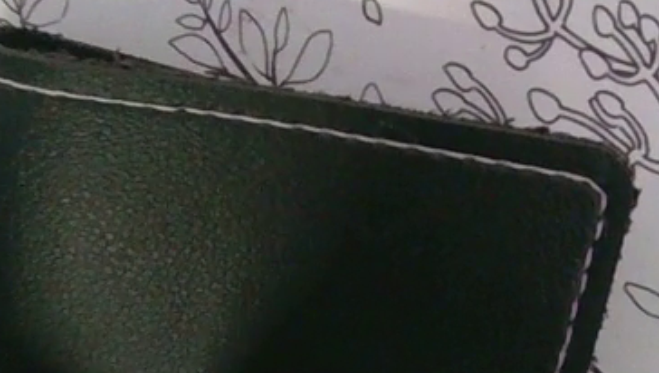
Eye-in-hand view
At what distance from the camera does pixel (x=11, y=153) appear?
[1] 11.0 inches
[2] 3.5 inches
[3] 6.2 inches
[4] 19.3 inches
2
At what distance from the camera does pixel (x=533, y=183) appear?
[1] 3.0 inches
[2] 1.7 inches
1
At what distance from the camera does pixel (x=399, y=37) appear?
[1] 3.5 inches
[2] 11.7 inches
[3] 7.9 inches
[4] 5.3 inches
1
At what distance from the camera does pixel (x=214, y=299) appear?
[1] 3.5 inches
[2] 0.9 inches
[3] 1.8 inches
1
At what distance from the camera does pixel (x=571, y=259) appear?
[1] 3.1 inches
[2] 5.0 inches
1
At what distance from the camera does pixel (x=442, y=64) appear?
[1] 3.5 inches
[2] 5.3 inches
1
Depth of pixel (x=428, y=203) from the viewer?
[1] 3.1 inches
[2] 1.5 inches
1
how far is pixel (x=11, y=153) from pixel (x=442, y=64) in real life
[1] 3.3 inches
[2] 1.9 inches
2
